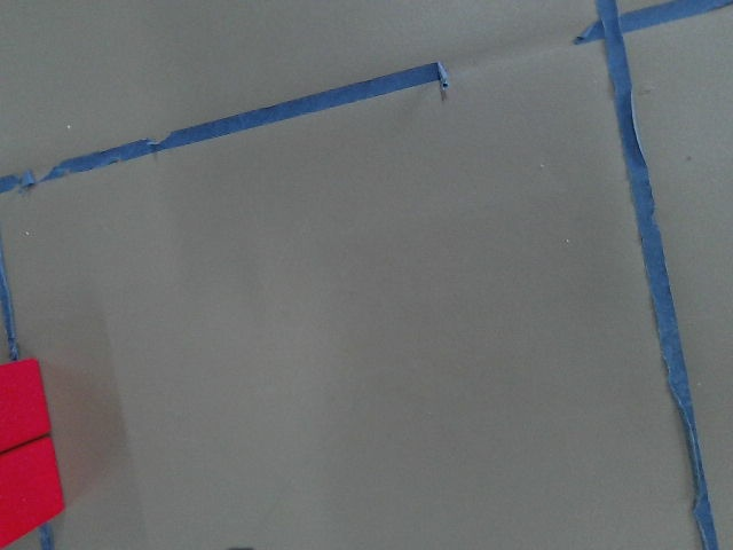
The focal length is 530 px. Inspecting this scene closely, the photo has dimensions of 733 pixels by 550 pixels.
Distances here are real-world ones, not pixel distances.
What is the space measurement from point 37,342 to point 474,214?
0.29m

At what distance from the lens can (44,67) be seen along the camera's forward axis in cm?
34.6

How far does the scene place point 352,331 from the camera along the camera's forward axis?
31.0cm

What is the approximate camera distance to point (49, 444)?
34.6 centimetres

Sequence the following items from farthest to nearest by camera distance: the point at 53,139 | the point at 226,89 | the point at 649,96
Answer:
the point at 53,139, the point at 226,89, the point at 649,96

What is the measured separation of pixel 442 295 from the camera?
0.30 m

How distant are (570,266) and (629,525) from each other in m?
0.14

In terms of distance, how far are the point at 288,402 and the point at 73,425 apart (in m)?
0.15

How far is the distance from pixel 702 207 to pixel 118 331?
34.6 centimetres

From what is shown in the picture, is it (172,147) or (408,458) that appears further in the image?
(172,147)

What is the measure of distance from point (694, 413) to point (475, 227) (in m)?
0.15

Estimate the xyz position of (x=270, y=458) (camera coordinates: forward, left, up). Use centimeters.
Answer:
(32.1, 5.9, -11.2)

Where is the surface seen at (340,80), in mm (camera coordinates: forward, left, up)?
(308, 16, 112)

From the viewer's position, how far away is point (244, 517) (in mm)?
325

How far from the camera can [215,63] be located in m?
0.32

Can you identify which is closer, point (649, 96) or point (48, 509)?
point (649, 96)

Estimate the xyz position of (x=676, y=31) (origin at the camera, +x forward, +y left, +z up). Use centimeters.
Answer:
(27.4, -16.0, 12.6)

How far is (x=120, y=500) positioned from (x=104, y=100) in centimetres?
25.7

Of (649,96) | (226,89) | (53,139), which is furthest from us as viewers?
(53,139)

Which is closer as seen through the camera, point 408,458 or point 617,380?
point 617,380

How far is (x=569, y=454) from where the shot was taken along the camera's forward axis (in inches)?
11.33

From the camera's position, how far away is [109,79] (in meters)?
0.34

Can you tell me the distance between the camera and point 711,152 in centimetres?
27.2
